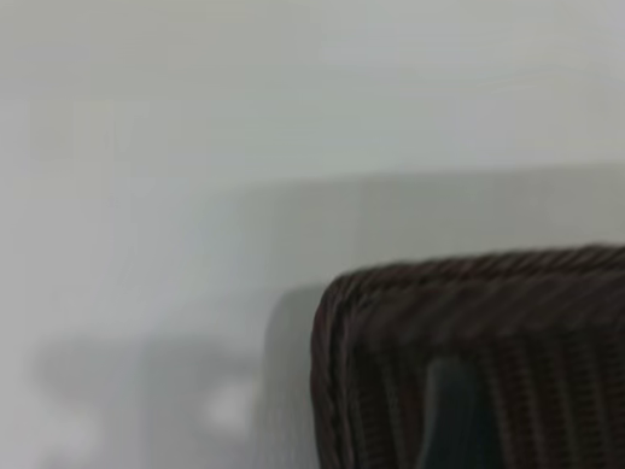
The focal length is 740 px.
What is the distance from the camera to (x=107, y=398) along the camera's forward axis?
402 mm

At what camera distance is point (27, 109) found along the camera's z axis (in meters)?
0.433

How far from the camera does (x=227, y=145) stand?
1.479 ft

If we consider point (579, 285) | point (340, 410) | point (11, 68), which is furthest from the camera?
point (11, 68)

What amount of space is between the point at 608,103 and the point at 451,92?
114mm

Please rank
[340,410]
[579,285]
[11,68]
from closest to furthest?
[340,410]
[579,285]
[11,68]

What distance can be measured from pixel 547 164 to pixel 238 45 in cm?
21.6

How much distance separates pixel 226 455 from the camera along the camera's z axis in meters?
0.406

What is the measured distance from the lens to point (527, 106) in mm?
498

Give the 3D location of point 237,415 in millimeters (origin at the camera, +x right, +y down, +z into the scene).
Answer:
(-42, 101, 412)

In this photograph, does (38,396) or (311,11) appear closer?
(38,396)

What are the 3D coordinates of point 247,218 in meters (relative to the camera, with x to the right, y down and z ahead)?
(-0.039, -0.009, 0.442)

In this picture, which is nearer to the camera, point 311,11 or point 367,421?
point 367,421

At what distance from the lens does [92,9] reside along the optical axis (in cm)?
45.5

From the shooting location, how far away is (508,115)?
1.620ft

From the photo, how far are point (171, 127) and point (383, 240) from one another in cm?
14.5

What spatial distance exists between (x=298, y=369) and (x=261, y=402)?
1.10 inches

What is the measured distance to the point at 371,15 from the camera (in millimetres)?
492

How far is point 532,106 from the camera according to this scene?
0.499 m

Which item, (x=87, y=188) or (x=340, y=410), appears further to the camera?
(x=87, y=188)

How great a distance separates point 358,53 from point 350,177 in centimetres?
8.6

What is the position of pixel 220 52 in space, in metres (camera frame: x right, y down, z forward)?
(-0.057, -0.114, 0.465)

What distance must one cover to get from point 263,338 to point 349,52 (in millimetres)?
194
